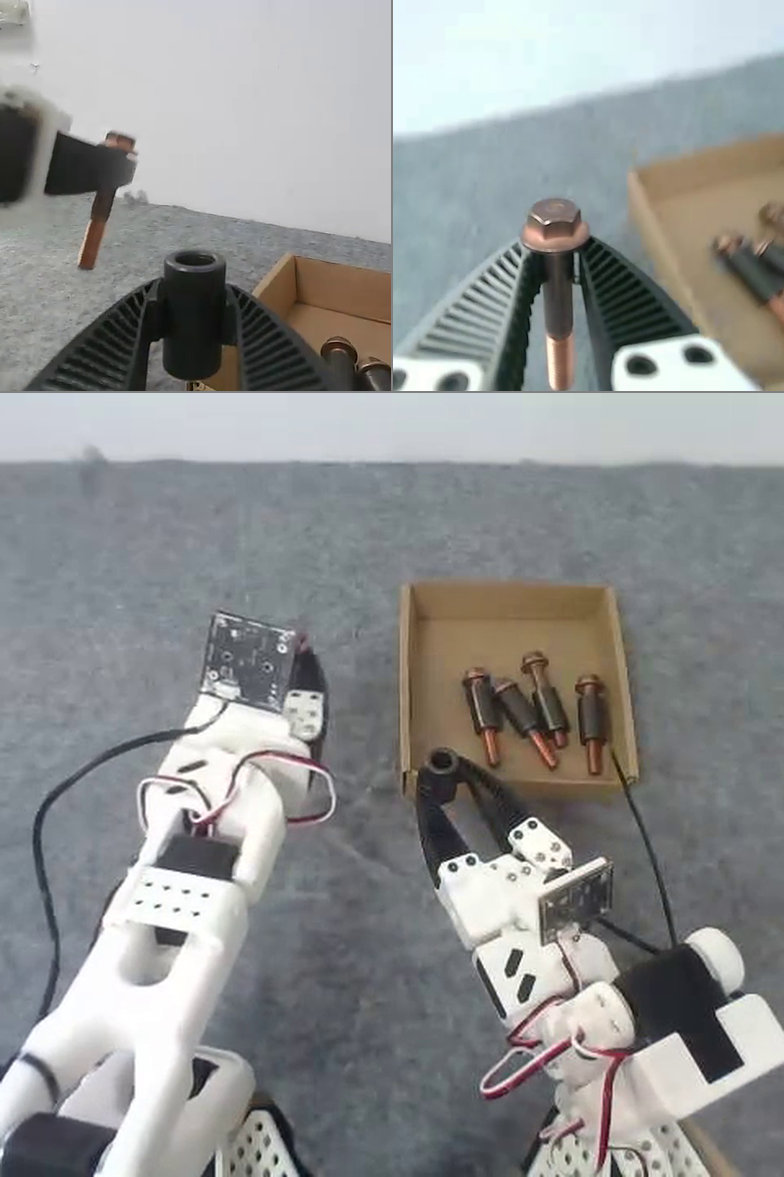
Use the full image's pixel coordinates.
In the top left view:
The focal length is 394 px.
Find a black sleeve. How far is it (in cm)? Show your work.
Pixel: (194, 324)
Endpoints: (195, 249), (196, 380)
Apparent size = √((196 - 195)² + (380 - 249)²) = 131 px
Actual size ≈ 3.8 cm
Distance = focal length × actual size / apparent size = 394 × 3.8 / 131 = 11.4 cm
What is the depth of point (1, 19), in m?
0.54
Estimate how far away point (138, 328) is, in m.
0.10
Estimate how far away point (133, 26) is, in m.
0.47
